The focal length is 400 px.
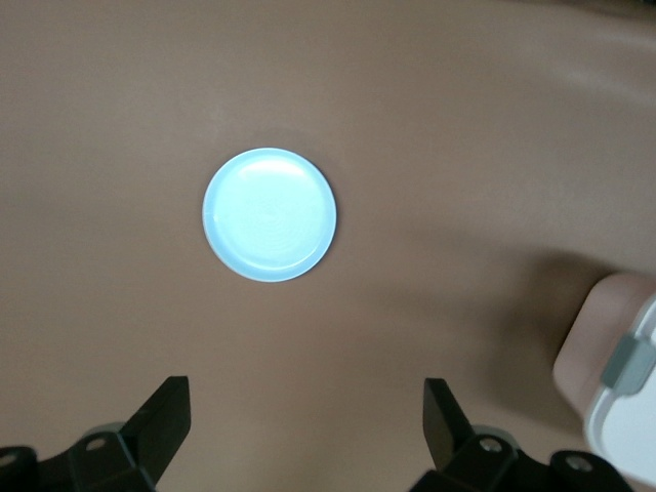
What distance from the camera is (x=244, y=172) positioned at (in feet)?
1.813

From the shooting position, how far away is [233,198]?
56.0 cm

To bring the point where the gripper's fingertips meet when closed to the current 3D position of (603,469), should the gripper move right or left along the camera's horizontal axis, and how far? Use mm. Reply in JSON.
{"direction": "right", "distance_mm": 75}

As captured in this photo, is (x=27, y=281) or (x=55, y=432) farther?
(x=55, y=432)

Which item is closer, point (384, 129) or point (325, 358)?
point (384, 129)

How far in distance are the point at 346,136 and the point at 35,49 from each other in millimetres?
446

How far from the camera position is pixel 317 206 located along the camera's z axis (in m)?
0.555

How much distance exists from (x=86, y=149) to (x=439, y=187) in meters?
0.503

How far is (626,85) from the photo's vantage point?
517 mm

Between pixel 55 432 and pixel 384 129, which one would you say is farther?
pixel 55 432

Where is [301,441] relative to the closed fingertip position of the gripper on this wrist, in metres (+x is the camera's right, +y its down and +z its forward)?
(-0.036, 0.240, 0.462)

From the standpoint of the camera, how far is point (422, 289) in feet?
1.889

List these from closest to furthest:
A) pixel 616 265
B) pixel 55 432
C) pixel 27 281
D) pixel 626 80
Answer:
pixel 626 80 < pixel 616 265 < pixel 27 281 < pixel 55 432

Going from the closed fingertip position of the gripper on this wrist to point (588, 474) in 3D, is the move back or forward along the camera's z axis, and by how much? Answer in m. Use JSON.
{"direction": "back", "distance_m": 0.072}

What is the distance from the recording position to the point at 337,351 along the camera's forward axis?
59.8 centimetres

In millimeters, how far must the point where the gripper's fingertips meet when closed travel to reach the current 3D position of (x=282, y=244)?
415

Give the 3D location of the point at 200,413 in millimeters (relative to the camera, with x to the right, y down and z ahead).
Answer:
(-208, 259, 627)

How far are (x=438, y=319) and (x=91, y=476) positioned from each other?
538mm

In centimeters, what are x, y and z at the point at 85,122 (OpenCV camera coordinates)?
(-34.8, -18.1, 55.7)

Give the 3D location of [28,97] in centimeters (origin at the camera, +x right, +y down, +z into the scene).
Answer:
(-42.7, -21.5, 55.5)

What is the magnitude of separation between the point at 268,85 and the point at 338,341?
37.8 cm

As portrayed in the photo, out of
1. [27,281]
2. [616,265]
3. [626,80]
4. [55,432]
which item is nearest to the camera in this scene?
[626,80]

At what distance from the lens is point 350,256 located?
57.3 cm

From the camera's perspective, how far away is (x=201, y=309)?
597 millimetres

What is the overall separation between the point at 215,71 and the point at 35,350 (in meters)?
0.514

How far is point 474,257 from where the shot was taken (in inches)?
22.22

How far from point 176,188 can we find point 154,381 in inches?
12.06
